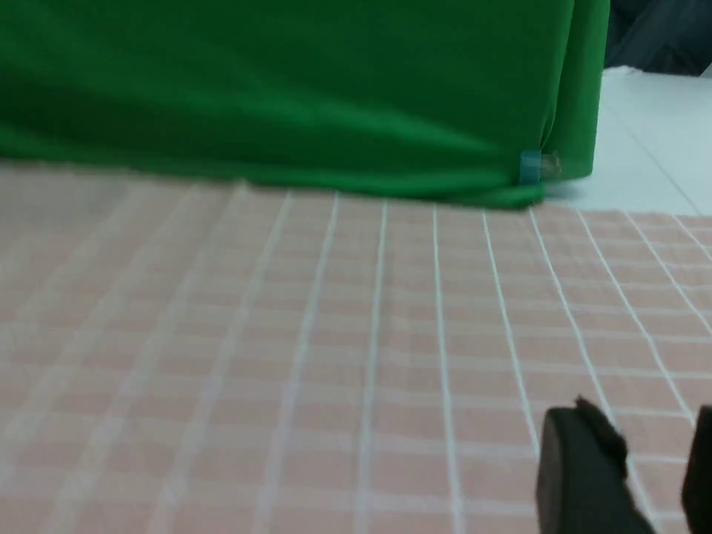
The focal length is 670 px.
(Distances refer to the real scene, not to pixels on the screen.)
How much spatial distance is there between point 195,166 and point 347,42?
19.1 centimetres

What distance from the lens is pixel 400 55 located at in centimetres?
60.3

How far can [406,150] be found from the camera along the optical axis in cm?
63.2

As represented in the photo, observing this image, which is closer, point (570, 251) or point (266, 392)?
point (266, 392)

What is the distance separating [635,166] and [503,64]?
0.780 ft

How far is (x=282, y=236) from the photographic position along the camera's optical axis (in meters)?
0.568

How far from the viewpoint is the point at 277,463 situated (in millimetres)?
341

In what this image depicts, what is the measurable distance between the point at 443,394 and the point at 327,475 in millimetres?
88

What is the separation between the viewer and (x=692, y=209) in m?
0.630

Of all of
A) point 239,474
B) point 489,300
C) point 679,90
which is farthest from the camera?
point 679,90

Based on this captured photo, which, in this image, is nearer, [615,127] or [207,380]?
[207,380]

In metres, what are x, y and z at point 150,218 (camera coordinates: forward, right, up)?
(0.603, -0.179, 0.042)

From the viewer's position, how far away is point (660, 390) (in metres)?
0.383

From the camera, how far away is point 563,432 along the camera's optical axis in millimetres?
96

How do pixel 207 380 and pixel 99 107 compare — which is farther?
pixel 99 107

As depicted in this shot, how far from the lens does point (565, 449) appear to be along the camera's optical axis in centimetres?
9.1

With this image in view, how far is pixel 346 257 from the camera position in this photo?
53.4 cm

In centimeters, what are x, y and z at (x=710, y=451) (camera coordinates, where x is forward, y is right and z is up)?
(10.5, 5.7, -3.0)

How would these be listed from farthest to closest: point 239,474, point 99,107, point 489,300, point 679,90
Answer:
point 679,90 > point 99,107 > point 489,300 > point 239,474

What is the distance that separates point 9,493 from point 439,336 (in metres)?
0.253

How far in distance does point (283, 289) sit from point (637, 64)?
1.050 meters

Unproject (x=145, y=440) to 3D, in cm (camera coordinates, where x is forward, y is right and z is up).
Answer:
(36.1, -11.1, -9.2)

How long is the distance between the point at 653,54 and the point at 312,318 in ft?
3.553
